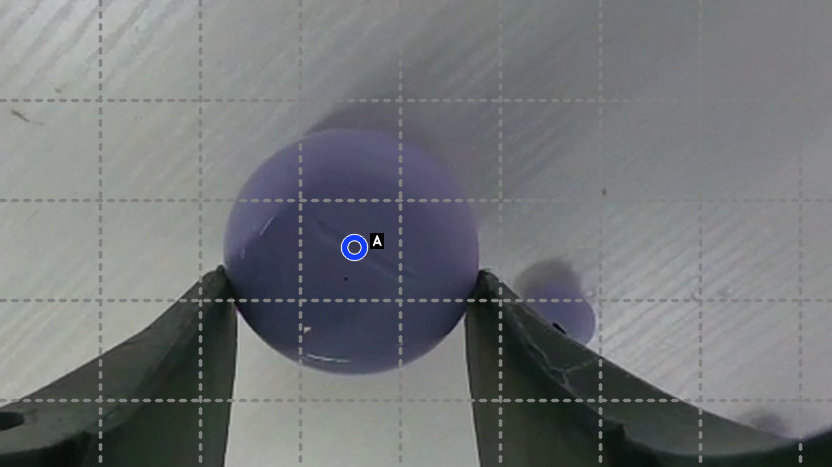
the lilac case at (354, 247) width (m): 0.050
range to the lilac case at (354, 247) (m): 0.136
